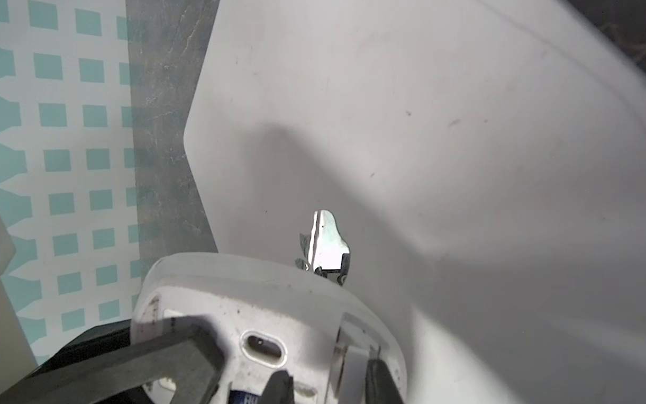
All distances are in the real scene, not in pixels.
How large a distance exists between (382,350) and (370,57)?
0.289 ft

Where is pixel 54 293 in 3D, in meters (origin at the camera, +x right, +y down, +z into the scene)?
(-0.405, 0.127, 0.537)

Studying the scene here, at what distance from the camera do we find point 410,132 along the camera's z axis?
11.0 cm

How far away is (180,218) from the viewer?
0.35m

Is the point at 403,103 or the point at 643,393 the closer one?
the point at 643,393

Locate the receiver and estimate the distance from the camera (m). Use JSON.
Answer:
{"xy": [353, 366], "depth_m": 0.107}

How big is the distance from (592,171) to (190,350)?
118 mm

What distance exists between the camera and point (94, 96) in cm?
51.7

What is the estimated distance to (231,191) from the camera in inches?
8.66

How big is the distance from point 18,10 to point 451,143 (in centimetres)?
58.6

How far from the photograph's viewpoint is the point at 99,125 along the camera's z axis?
0.53m

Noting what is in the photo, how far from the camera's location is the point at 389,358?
0.11m

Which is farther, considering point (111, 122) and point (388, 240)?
point (111, 122)

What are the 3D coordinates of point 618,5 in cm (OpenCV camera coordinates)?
(6.6, -4.1, 7.8)

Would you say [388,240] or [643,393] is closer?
[643,393]

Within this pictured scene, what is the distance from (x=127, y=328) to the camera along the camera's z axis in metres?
0.13

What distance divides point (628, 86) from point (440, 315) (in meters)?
0.07

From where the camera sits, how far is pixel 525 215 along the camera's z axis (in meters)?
0.09
